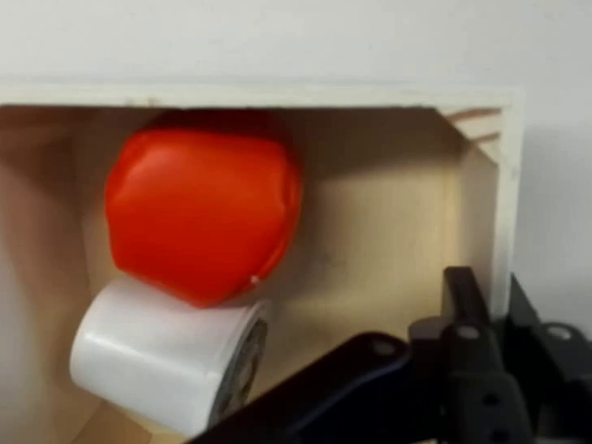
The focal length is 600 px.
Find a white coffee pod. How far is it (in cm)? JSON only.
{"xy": [153, 355], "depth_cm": 15.3}
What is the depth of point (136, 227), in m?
0.140
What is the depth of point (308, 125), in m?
0.181
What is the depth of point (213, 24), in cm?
23.2
